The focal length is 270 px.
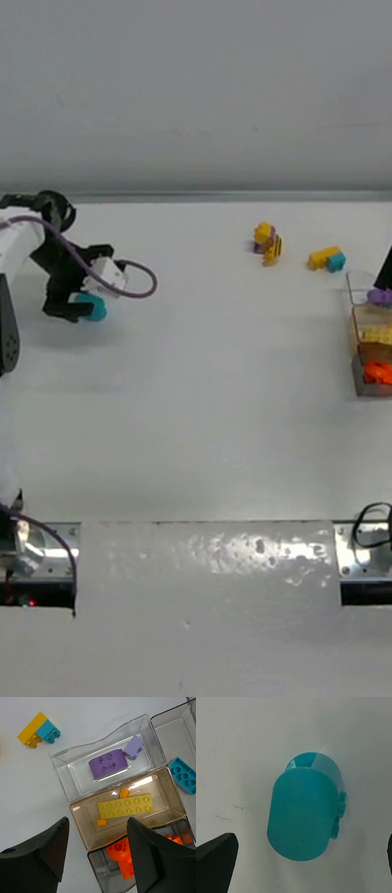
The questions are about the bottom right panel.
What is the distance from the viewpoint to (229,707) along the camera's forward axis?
0.554 feet

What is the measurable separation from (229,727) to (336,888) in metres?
0.144

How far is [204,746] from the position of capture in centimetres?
18.3

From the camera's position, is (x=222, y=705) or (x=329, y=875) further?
(x=329, y=875)

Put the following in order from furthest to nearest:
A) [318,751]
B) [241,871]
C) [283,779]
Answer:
[241,871] > [318,751] > [283,779]

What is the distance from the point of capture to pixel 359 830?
0.184 meters

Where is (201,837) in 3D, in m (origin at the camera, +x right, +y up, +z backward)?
(-0.072, -0.034, -0.215)

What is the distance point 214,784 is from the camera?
193 mm

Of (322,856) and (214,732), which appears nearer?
(214,732)

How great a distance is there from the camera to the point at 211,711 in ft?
0.565

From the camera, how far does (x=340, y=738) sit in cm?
16.2

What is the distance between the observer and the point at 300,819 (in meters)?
0.151

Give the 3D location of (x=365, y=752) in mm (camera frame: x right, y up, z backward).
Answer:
(44, 26, -162)

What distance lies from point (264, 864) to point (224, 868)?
0.081 m

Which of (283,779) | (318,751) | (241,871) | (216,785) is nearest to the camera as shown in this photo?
(283,779)

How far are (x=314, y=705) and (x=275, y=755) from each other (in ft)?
0.132

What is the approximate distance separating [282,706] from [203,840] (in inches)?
4.79

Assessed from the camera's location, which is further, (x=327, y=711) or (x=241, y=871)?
(x=241, y=871)

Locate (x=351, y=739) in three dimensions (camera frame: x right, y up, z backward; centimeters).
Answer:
(3.5, 3.4, -16.1)

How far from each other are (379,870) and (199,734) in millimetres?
159

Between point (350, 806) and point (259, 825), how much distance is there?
69mm

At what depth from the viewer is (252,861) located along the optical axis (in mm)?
215

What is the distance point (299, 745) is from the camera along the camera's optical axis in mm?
169
